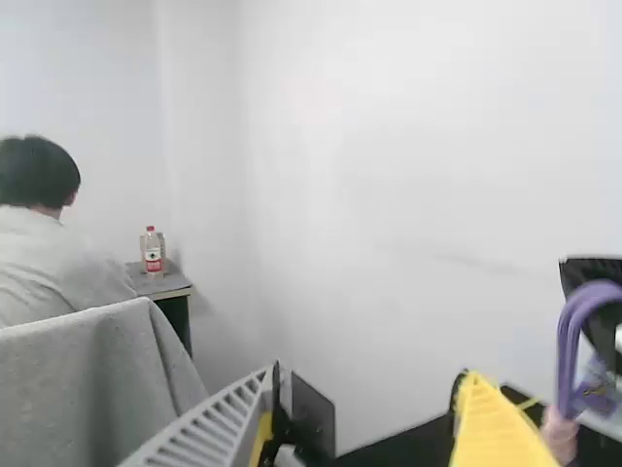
(1) How much distance separates the camera from pixel (498, 89)?
Solution: approx. 82.5 cm
(2) How much distance separates the camera from pixel (489, 88)?
Solution: approx. 83.9 cm
(3) How much distance separates the camera from pixel (482, 121)?
Solution: approx. 86.3 cm
(4) How much distance separates the camera from pixel (458, 105)?
Solution: approx. 90.8 cm
